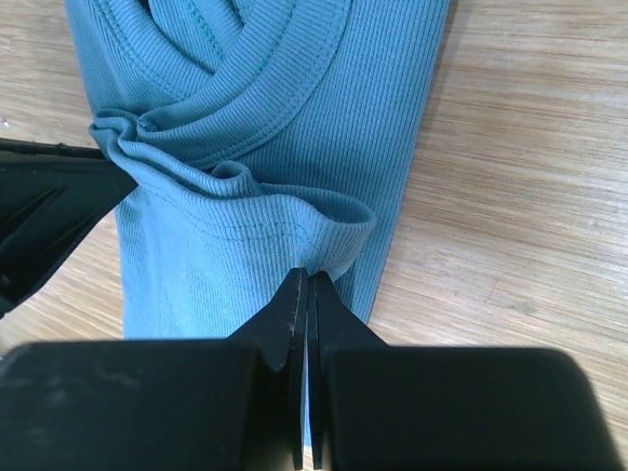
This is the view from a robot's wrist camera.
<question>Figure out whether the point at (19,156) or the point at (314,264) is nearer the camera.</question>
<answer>point at (314,264)</answer>
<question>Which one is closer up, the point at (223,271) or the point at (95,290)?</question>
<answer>point at (223,271)</answer>
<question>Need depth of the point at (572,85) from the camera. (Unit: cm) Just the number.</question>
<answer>12.0</answer>
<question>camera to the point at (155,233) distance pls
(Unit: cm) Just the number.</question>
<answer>20.7</answer>
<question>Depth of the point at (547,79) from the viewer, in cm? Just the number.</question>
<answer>12.2</answer>
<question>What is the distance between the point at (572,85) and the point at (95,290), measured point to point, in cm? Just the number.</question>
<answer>30.2</answer>
